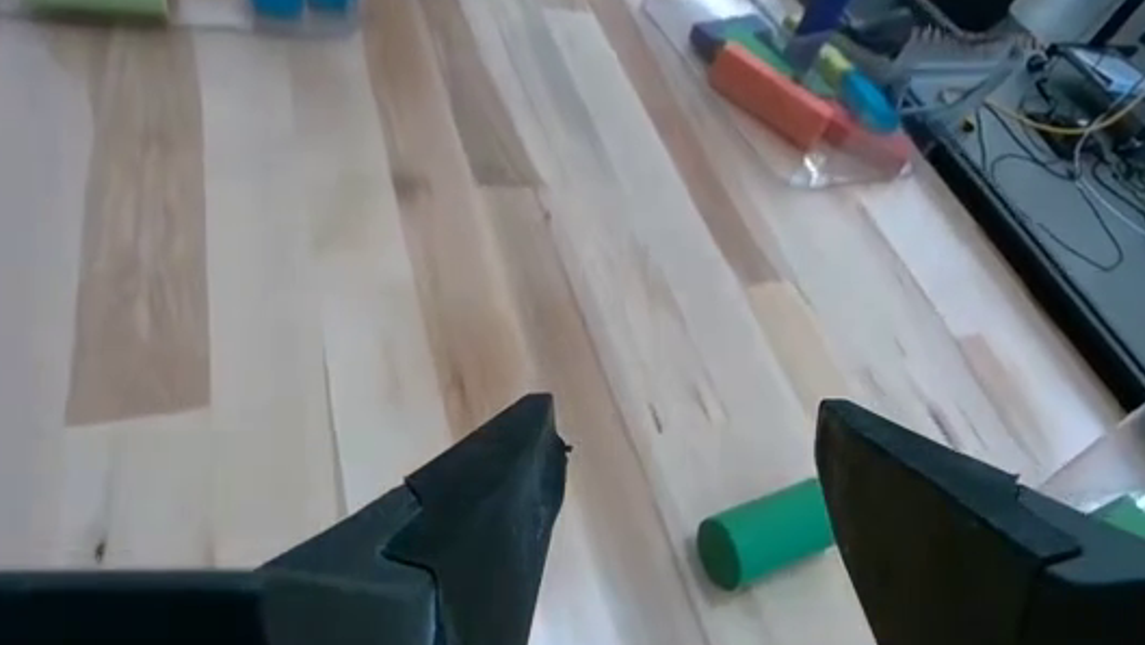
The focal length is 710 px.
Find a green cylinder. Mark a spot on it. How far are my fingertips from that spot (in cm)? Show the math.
Where the fingertips would meet: pixel (696, 424), depth ≈ 10.9 cm
Green cylinder: pixel (767, 529), depth ≈ 27.8 cm
Ahead = object depth - fingertip depth = 27.8 - 10.9 = 16.9 cm
Right of the fingertips ≈ 4.4 cm
Down from the fingertips ≈ 7.1 cm
Total distance = √(ahead² + right² + down²) = √(16.9² + 4.4² + 7.1²) = 18.9 cm
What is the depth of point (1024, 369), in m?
0.428
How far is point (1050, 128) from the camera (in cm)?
271.2
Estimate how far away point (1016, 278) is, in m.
0.485
